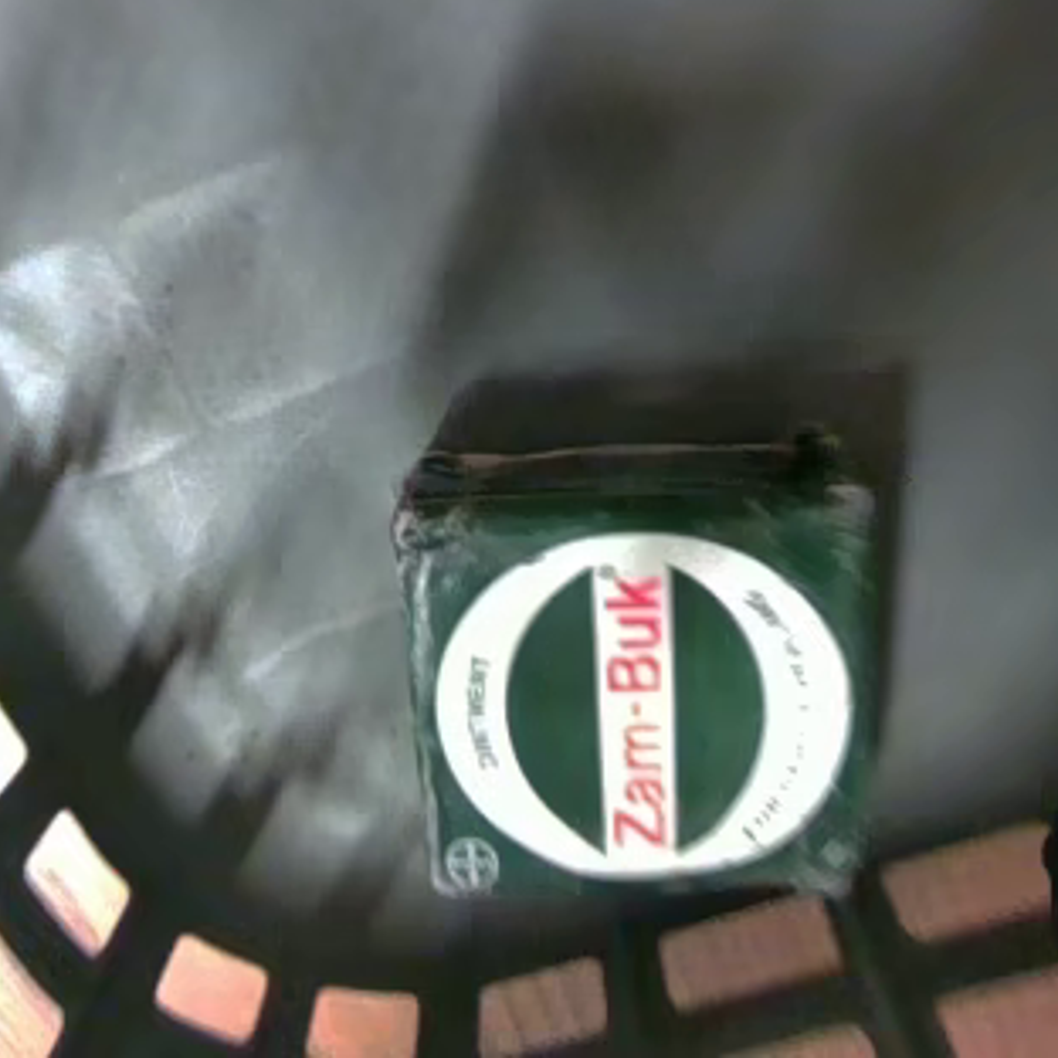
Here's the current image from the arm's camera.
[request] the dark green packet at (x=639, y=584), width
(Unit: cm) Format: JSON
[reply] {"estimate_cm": 6.0}
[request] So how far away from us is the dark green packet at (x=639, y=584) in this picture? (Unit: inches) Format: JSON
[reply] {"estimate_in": 5.6}
